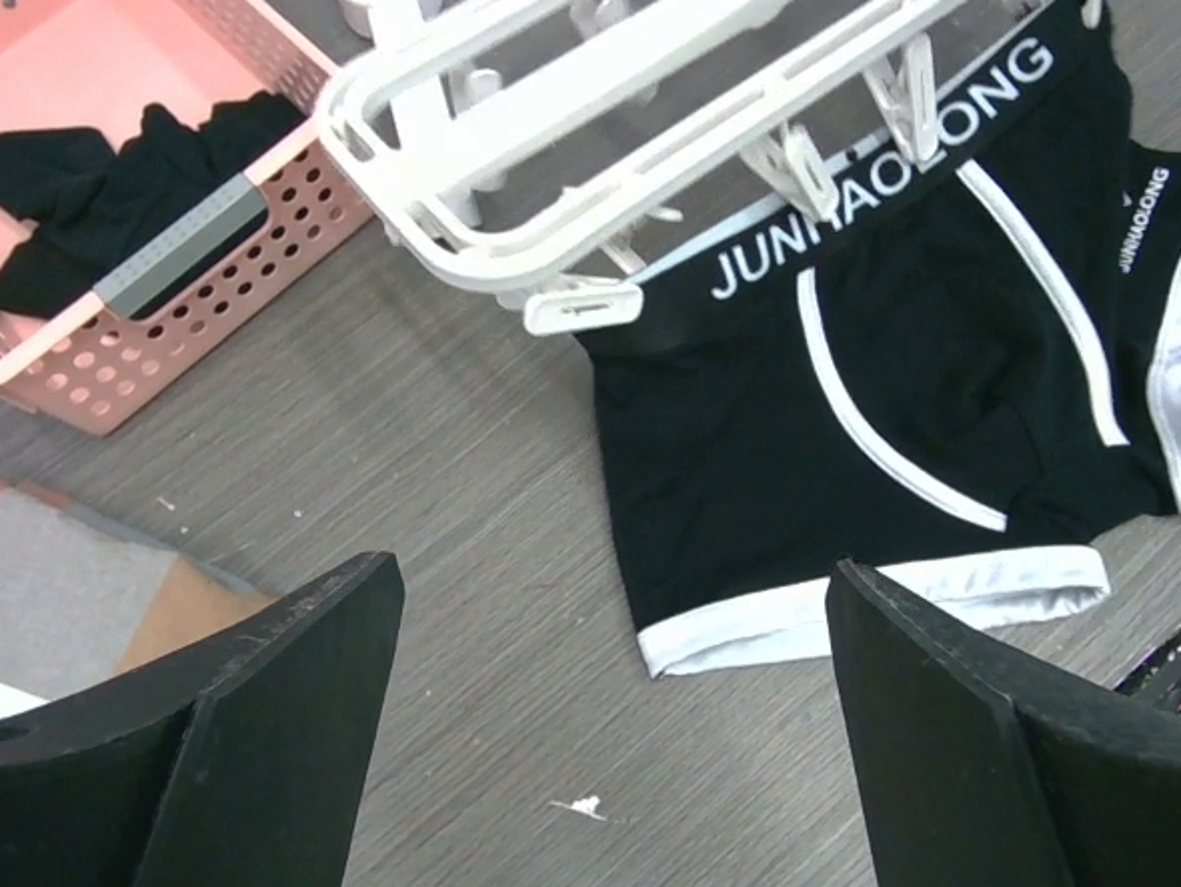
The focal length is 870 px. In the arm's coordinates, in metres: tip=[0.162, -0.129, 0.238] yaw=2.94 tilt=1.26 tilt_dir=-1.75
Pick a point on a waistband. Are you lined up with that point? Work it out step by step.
Waistband: at (701, 289)
Where the gripper would land if lowered straight down: (656, 721)
Error right in the image ≈ 0.024 m
Error up in the image ≈ 0.163 m
Image right, in the arm's axes = (cos(yaw), sin(yaw)) = (cos(2.94), sin(2.94)) = (-0.980, 0.200)
Image up, in the arm's axes = (-sin(yaw), cos(yaw)) = (-0.200, -0.980)
Move = error right × image right + error up × image up = 0.024 × (-0.980, 0.200) + 0.163 × (-0.200, -0.980) = (-0.056, -0.155) m
Target = tip + move = (0.162, -0.129) + (-0.056, -0.155) = (0.106, -0.284) m
Length of the move = √((-0.056)² + (-0.155)²) = 0.165 m
Lined up (within 0.02 m)? 0.165 ≥ 0.02, so no
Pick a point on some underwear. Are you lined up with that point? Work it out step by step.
Underwear: at (913, 385)
Where the gripper would land if lowered straight down: (656, 721)
Error right in the image ≈ 0.119 m
Error up in the image ≈ 0.144 m
Image right, in the arm's axes = (cos(yaw), sin(yaw)) = (cos(2.94), sin(2.94)) = (-0.980, 0.200)
Image up, in the arm's axes = (-sin(yaw), cos(yaw)) = (-0.200, -0.980)
Move = error right × image right + error up × image up = 0.119 × (-0.980, 0.200) + 0.144 × (-0.200, -0.980) = (-0.145, -0.117) m
Target = tip + move = (0.162, -0.129) + (-0.145, -0.117) = (0.017, -0.246) m
Length of the move = √((-0.145)² + (-0.117)²) = 0.186 m
Lined up (within 0.02 m)? 0.186 ≥ 0.02, so no
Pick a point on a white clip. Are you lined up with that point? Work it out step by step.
White clip: at (783, 159)
Where the gripper would land if lowered straight down: (656, 721)
Error right in the image ≈ 0.058 m
Error up in the image ≈ 0.203 m
Image right, in the arm's axes = (cos(yaw), sin(yaw)) = (cos(2.94), sin(2.94)) = (-0.980, 0.200)
Image up, in the arm's axes = (-sin(yaw), cos(yaw)) = (-0.200, -0.980)
Move = error right × image right + error up × image up = 0.058 × (-0.980, 0.200) + 0.203 × (-0.200, -0.980) = (-0.097, -0.187) m
Target = tip + move = (0.162, -0.129) + (-0.097, -0.187) = (0.065, -0.316) m
Length of the move = √((-0.097)² + (-0.187)²) = 0.211 m
Lined up (within 0.02 m)? 0.211 ≥ 0.02, so no
